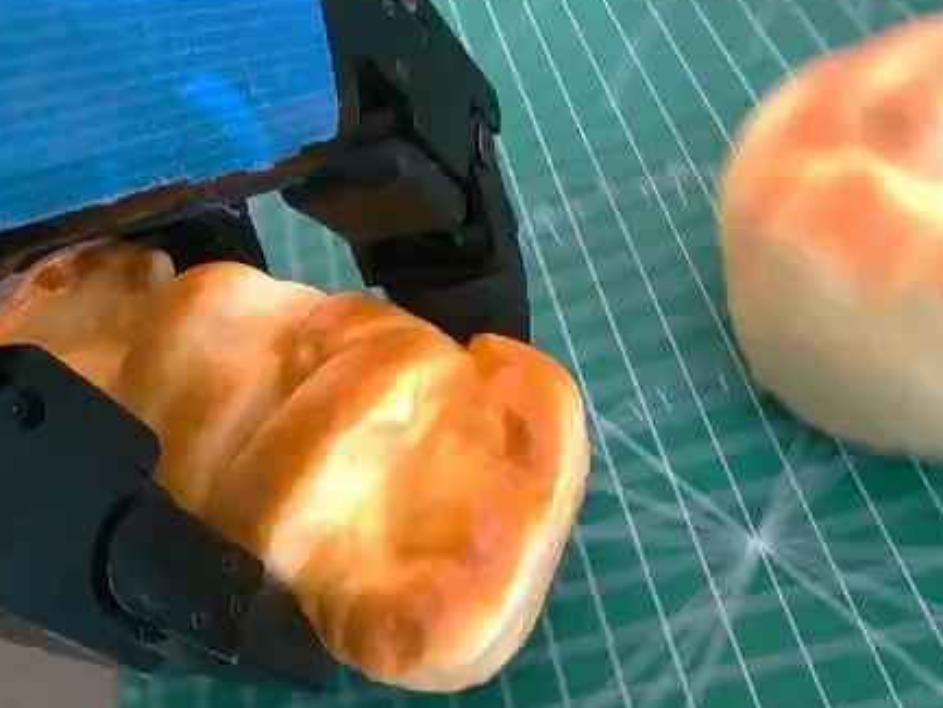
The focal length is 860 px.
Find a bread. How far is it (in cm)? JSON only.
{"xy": [891, 179], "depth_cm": 12.2}
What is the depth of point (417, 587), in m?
0.117
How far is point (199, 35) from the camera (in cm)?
6.7
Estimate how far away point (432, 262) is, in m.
0.135
